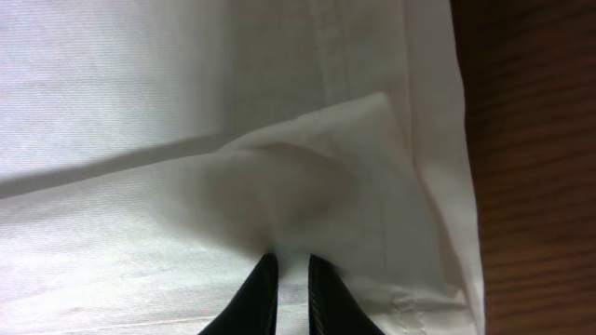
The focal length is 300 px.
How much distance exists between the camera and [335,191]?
84 millimetres

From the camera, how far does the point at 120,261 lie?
0.10 metres

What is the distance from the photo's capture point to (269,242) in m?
0.09

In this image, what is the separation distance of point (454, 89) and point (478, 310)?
7.1 cm

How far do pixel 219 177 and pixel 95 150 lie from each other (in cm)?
3.7

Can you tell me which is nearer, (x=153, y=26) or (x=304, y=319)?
(x=153, y=26)

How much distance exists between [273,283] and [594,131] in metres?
0.09

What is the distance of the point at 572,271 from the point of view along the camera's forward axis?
8.9 cm

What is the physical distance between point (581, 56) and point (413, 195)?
49mm

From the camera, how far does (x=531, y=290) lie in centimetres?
9.3

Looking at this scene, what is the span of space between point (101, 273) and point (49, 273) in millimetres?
20

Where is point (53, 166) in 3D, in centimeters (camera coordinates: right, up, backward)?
(-7.2, 0.0, -8.9)

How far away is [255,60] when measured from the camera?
74mm

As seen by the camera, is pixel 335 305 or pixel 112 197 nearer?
pixel 335 305

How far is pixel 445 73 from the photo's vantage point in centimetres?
7.2

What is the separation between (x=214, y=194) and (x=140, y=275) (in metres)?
0.04

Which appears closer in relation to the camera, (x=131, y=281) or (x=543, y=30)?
(x=543, y=30)

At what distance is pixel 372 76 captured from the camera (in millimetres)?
73

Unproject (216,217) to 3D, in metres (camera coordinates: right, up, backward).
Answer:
(-0.023, -0.015, -0.089)

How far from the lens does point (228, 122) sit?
0.264 ft

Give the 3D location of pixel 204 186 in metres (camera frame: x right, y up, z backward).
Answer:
(-0.026, -0.006, -0.086)
